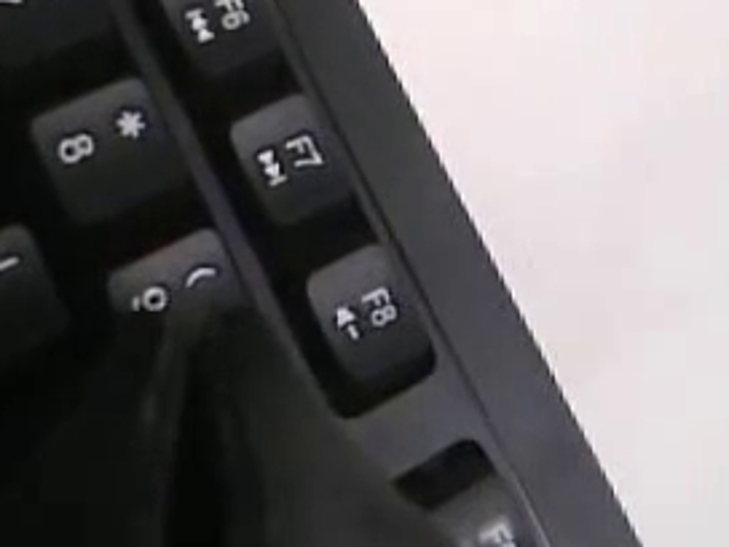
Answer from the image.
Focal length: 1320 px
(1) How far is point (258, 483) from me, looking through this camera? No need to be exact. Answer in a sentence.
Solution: Point (258, 483) appears at a camera distance of 9 centimetres.
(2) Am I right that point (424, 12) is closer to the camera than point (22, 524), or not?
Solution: No.
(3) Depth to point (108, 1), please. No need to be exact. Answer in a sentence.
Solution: The depth of point (108, 1) is 15 centimetres.
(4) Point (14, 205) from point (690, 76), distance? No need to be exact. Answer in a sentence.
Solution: Point (14, 205) and point (690, 76) are 11 centimetres apart.
